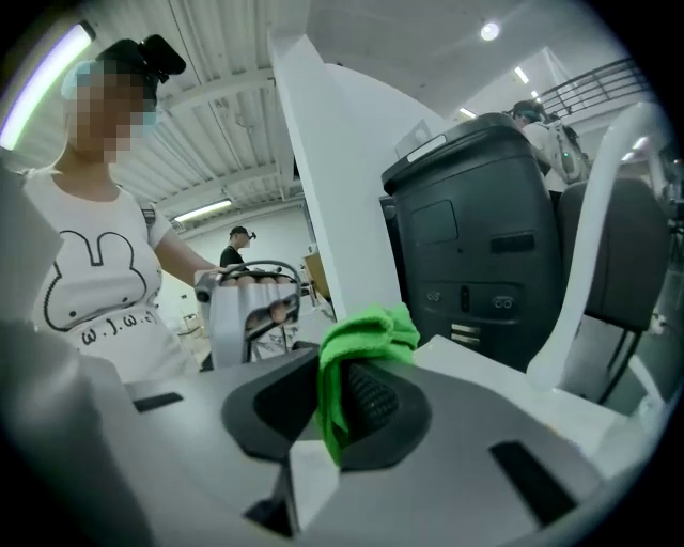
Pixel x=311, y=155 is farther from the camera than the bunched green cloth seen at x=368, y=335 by 0.385 m.
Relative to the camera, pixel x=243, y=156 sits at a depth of 1.761 m.
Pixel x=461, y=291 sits 0.422 m from the camera.
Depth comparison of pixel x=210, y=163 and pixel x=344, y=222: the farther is pixel x=210, y=163.
